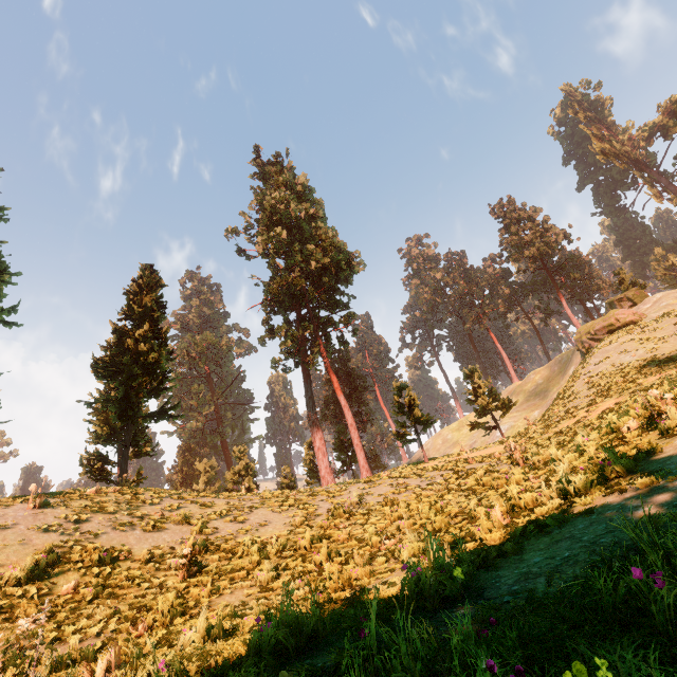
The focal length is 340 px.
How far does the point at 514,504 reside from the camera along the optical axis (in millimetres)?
6047

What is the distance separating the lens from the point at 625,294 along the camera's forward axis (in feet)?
132

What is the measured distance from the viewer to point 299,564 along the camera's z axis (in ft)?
27.4

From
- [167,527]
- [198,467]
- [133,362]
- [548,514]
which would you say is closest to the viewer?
[548,514]

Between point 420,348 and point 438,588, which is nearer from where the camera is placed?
point 438,588

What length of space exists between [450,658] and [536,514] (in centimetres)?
402

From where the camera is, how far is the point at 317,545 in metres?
9.41

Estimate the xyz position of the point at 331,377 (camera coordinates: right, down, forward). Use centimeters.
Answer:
(-64, 362, 3175)

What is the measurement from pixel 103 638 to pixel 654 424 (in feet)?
36.0

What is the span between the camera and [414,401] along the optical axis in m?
24.8

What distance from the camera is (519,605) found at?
7.45ft

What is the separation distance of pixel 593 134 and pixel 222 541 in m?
91.6

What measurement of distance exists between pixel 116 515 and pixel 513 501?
12518mm

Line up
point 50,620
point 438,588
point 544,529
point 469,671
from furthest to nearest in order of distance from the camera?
point 50,620, point 544,529, point 438,588, point 469,671

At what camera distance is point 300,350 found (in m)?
34.0

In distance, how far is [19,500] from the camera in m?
11.5

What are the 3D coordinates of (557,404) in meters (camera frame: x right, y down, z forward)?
(15.92, 4.79, 24.55)

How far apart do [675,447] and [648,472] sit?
34.3 inches

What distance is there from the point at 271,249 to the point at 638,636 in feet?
115

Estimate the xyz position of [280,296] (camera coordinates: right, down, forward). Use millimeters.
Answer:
(-6019, -4363, 35344)

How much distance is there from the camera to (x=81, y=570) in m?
8.44

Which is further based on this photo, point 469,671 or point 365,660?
point 365,660

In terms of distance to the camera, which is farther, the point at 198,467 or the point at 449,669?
the point at 198,467
